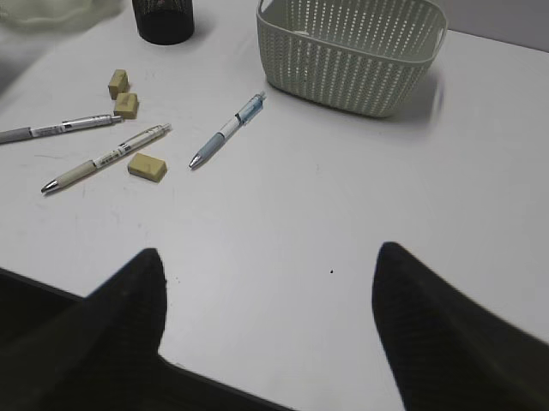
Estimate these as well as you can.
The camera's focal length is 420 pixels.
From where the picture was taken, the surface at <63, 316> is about 8.3 centimeters away.
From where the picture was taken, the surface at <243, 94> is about 52.2 centimeters away.
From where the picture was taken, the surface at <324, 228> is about 40.7 centimeters away.
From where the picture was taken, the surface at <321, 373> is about 32.4 centimeters away.
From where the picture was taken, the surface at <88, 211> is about 40.0 centimeters away.
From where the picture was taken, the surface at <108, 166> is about 43.5 centimeters away.
